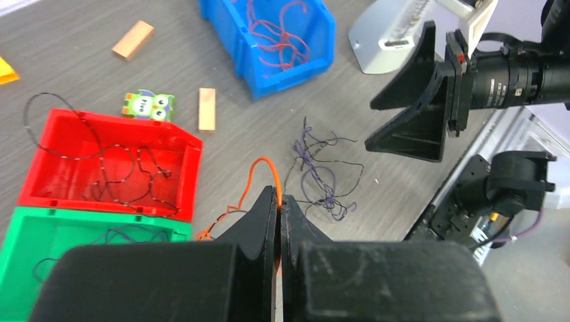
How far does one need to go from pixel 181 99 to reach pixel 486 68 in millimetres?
415

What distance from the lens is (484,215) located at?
0.51 metres

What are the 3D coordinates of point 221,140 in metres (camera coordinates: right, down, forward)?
(-0.103, -0.034, 0.470)

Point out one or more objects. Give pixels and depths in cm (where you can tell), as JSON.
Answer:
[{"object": "red bin", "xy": [191, 176], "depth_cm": 40.2}, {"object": "thin orange cable", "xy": [263, 159]}, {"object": "blue bin", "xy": [282, 75], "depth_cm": 47.1}]

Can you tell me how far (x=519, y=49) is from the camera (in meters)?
0.27

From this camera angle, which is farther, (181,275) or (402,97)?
(402,97)

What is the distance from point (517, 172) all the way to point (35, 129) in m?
0.69

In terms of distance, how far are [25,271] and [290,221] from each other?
1.244ft

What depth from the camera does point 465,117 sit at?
286mm

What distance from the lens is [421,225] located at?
504mm

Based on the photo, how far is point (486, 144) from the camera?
0.60 metres

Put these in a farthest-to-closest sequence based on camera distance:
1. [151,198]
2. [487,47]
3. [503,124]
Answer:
[503,124] > [487,47] > [151,198]

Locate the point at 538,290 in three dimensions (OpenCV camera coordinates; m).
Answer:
(0.455, 0.232, 0.517)

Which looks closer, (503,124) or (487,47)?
(487,47)

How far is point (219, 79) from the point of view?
50.4 cm

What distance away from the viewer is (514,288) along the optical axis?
507mm

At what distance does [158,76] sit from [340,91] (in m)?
0.33

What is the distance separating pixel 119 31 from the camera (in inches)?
19.25
